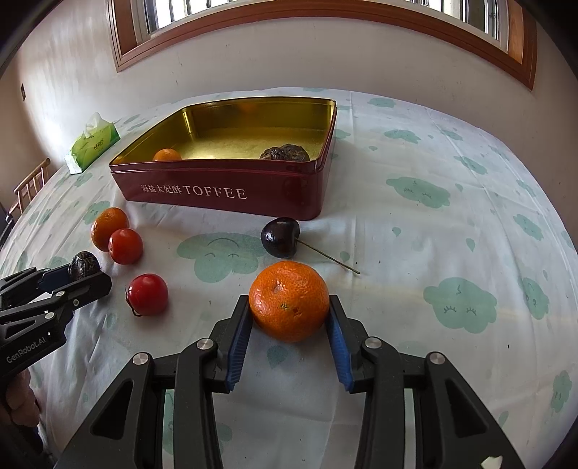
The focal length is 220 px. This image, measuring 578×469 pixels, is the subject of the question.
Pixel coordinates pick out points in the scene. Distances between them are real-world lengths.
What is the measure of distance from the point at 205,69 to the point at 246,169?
2.311ft

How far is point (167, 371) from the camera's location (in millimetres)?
64

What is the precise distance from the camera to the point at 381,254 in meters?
0.15

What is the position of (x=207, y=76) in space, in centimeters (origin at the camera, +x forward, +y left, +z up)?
(55.4, 27.2, 56.7)

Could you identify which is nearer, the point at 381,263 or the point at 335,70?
the point at 381,263

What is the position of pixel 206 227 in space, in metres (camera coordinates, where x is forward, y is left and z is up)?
(0.175, 0.067, 0.014)

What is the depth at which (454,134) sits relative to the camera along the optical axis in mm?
310

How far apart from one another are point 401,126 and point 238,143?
0.886 ft

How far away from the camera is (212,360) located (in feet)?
0.23

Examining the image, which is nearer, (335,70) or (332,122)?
(332,122)

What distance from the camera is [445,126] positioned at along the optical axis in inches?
12.96

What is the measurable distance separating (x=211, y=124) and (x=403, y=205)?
0.973 ft

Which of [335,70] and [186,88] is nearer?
[335,70]

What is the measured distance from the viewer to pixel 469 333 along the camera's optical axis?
0.342ft

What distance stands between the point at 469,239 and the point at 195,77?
855mm

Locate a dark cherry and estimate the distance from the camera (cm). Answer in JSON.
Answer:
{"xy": [281, 236], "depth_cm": 14.1}

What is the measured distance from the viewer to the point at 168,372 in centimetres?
6.3

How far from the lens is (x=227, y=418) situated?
8.9 centimetres

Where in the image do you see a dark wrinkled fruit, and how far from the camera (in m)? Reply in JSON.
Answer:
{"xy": [289, 152], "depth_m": 0.194}

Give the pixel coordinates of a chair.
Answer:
(27,186)
